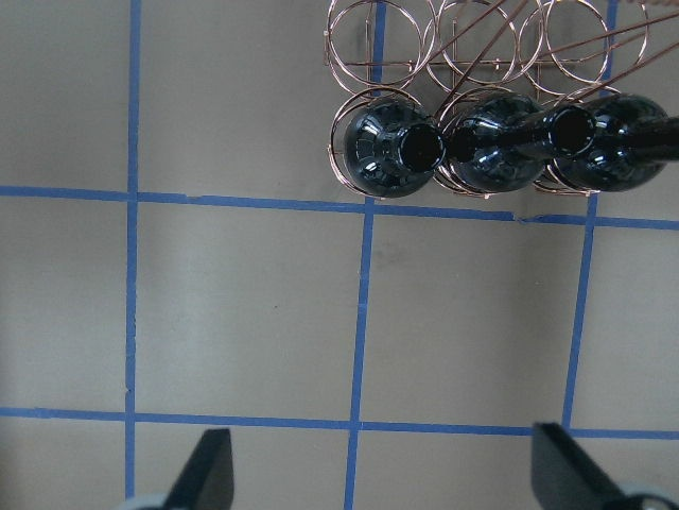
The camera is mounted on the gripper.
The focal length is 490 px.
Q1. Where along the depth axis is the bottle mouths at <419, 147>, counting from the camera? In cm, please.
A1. 25.5

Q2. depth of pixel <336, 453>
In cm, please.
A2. 54.7

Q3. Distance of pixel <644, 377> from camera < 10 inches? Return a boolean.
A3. False

